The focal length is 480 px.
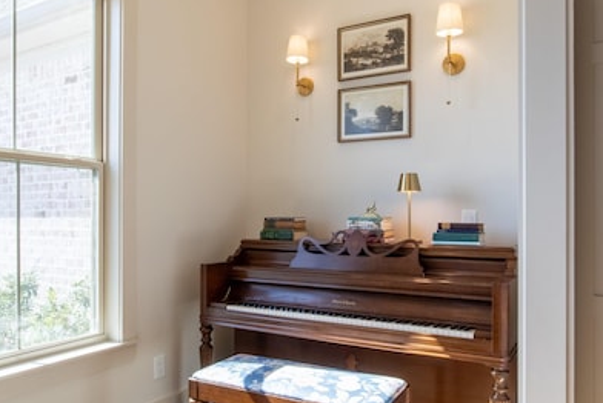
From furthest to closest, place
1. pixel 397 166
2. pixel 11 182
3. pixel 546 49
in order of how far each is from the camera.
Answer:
pixel 397 166 > pixel 11 182 > pixel 546 49

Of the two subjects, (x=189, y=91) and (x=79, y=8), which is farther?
(x=189, y=91)

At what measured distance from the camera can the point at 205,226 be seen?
2906 millimetres

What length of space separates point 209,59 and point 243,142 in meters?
0.58

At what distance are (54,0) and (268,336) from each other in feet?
6.58

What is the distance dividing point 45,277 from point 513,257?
81.1 inches

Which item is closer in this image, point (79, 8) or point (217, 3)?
point (79, 8)

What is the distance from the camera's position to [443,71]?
2651 mm

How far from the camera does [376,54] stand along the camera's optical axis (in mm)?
2839

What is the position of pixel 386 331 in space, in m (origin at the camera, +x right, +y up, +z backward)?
(0.37, -0.57, -2.11)

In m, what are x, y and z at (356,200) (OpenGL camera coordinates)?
(0.32, 0.00, -2.88)

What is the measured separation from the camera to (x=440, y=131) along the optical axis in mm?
2661

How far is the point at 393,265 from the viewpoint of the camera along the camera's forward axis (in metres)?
2.27

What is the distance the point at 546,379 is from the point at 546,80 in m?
0.96

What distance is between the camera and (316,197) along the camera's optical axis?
301 cm

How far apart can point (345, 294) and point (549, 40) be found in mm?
1368

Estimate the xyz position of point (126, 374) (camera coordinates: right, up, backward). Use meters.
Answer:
(-0.88, -0.87, -2.39)

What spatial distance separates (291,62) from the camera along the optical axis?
3.03 meters

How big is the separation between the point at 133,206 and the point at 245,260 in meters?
0.70

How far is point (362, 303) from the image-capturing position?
7.54 ft

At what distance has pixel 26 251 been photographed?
2.05 meters

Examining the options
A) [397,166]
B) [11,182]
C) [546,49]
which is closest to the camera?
[546,49]

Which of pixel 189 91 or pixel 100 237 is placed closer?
pixel 100 237
